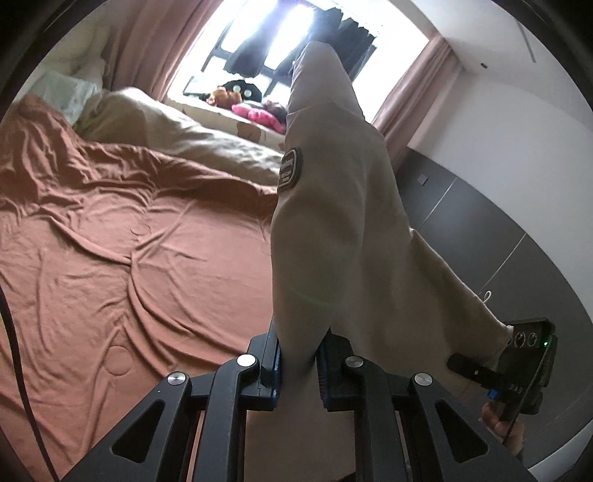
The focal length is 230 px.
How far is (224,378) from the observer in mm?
67

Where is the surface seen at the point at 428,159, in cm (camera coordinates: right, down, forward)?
(107.1, -79.8, 153.2)

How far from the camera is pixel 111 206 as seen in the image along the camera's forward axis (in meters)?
0.466

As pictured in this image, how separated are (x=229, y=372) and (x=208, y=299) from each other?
0.399 m

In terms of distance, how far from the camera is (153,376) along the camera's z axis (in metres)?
0.259

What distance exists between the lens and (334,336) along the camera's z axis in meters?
0.095

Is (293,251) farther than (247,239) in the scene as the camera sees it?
No

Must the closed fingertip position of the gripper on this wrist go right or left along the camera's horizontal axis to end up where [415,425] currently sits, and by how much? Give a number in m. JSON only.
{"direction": "right", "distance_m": 0.037}

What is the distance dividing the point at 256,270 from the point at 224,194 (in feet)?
1.091

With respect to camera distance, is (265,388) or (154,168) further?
(154,168)

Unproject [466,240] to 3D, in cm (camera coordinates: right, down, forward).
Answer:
(114.4, -11.2, 124.1)

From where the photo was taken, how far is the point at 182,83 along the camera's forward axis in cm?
126.1

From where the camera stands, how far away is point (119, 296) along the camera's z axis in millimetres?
319

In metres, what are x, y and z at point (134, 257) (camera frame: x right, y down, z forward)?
(-0.346, 0.000, 0.396)

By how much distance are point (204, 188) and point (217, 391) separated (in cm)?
76.0

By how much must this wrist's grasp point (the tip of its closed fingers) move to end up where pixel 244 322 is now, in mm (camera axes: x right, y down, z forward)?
(-106, 95, 306)

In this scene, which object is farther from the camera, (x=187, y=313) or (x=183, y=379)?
(x=187, y=313)

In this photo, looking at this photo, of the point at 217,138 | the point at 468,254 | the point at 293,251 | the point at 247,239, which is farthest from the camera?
the point at 468,254

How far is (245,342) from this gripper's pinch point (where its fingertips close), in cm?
31.3

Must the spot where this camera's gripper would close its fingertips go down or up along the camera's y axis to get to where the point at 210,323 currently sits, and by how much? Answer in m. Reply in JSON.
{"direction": "down", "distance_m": 0.089}

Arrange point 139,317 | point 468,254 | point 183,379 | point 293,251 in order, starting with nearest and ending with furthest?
point 183,379 → point 293,251 → point 139,317 → point 468,254

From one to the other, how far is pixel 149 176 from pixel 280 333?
0.770 m

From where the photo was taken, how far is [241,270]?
1.819 feet

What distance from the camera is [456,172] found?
4.336ft

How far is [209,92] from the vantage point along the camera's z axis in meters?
1.376

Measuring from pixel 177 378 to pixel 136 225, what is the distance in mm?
565

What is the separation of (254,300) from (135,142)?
815 mm
